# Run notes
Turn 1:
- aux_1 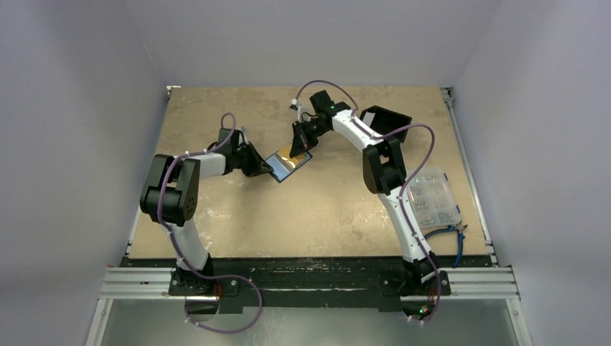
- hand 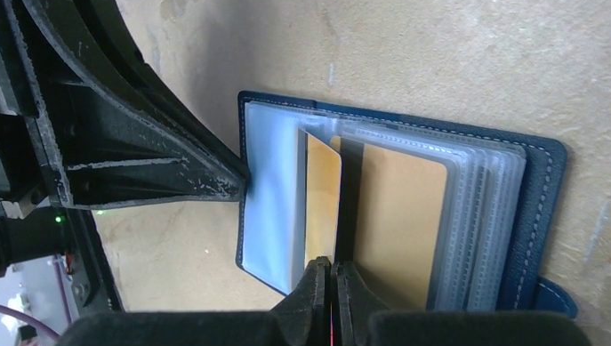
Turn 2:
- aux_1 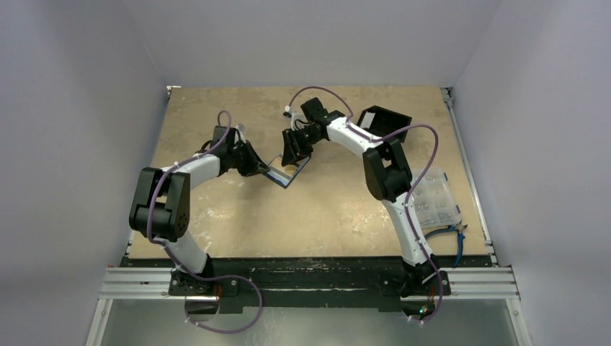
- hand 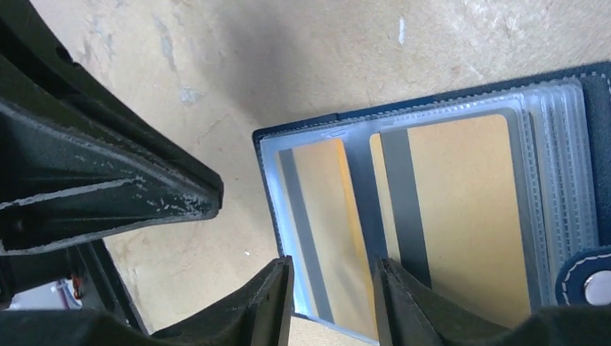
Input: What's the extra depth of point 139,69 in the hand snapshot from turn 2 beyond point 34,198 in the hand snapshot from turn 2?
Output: The extra depth of point 139,69 in the hand snapshot from turn 2 over point 34,198 in the hand snapshot from turn 2 is 6.0in.
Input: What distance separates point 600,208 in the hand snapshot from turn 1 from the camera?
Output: The range from the camera to point 600,208 in the hand snapshot from turn 1 is 3.9in.
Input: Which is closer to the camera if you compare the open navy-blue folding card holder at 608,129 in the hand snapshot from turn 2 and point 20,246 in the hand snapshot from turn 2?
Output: Between the open navy-blue folding card holder at 608,129 in the hand snapshot from turn 2 and point 20,246 in the hand snapshot from turn 2, the one more in the foreground is the open navy-blue folding card holder at 608,129 in the hand snapshot from turn 2.
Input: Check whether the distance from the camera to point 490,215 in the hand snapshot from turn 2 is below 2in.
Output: No.
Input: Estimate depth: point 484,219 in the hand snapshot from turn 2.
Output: The scene depth at point 484,219 in the hand snapshot from turn 2 is 4.7in.
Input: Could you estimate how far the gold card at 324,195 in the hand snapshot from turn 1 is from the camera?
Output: Looking through the camera, the gold card at 324,195 in the hand snapshot from turn 1 is about 6.2in away.
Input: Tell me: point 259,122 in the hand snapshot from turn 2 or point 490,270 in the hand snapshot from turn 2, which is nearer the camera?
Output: Comparing how far point 259,122 in the hand snapshot from turn 2 and point 490,270 in the hand snapshot from turn 2 are from the camera, the nearer is point 490,270 in the hand snapshot from turn 2.
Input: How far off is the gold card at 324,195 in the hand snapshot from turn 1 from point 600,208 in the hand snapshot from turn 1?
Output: The distance separating point 600,208 in the hand snapshot from turn 1 and the gold card at 324,195 in the hand snapshot from turn 1 is roughly 3.7in.
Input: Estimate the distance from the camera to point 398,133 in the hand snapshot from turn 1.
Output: In camera coordinates, point 398,133 in the hand snapshot from turn 1 has a depth of 5.1in.
